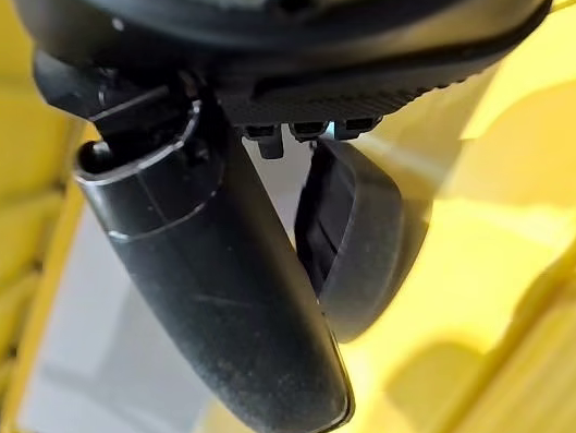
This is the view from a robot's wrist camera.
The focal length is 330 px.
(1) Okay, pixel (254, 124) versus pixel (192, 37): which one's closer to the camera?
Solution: pixel (192, 37)
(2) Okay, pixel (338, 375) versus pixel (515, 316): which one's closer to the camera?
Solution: pixel (338, 375)
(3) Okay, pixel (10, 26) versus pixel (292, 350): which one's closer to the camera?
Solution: pixel (292, 350)
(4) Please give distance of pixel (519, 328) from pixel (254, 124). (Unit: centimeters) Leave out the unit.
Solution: 14.3
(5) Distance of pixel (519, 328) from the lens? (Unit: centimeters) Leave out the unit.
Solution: 14.6
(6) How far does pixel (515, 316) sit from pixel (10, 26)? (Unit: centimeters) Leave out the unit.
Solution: 44.9
